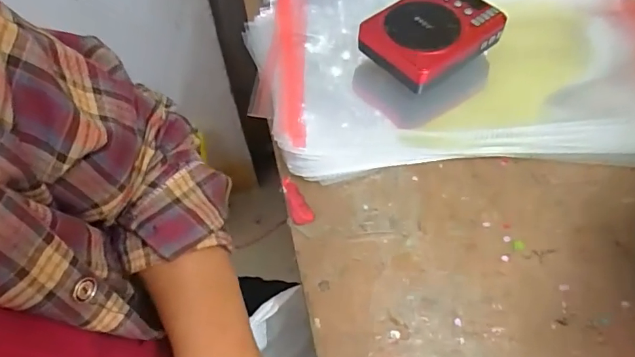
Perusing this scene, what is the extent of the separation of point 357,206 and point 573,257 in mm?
171

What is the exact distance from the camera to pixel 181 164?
32.3cm

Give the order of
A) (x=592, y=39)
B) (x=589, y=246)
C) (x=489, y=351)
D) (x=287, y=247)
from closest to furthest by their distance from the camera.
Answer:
(x=489, y=351), (x=589, y=246), (x=592, y=39), (x=287, y=247)

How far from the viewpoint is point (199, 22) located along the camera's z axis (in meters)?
0.84

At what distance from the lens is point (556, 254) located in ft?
1.19

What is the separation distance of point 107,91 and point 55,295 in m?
0.12

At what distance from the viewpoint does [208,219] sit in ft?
1.04

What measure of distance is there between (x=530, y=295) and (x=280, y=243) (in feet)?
2.83

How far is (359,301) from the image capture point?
1.124 feet

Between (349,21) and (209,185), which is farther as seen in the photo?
(349,21)

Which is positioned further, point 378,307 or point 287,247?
point 287,247

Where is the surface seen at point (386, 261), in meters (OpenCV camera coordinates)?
(0.054, 0.066, 0.360)

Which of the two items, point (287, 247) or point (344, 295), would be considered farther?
point (287, 247)

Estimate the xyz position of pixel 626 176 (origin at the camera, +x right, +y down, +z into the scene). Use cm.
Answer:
(26.7, -0.1, 40.2)

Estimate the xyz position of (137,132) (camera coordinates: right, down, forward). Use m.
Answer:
(-0.118, -0.030, 0.296)

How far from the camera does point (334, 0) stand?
21.77 inches

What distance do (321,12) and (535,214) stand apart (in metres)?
0.34

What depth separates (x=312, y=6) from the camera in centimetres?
54.9

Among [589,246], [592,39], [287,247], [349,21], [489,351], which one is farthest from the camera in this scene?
[287,247]

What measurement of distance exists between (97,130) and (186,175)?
3.11 inches

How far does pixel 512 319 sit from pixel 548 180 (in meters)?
0.13

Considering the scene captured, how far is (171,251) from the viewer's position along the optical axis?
0.29 m

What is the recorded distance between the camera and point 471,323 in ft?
1.08
